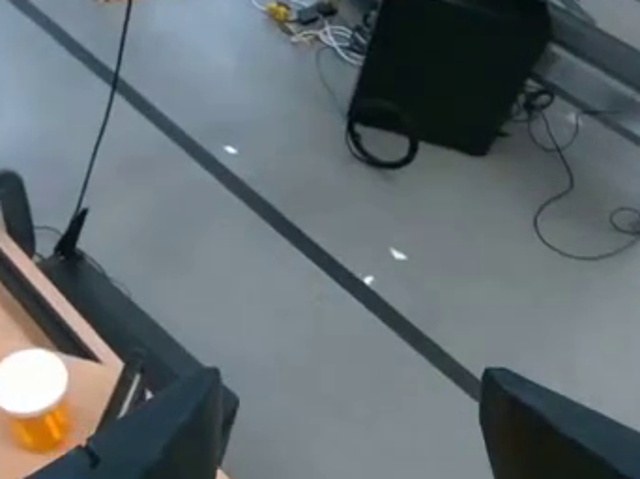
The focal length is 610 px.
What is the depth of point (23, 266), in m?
0.671
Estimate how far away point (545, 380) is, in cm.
185.0
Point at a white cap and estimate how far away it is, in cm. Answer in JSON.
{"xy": [29, 378], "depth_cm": 37.6}
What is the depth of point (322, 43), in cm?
285.9
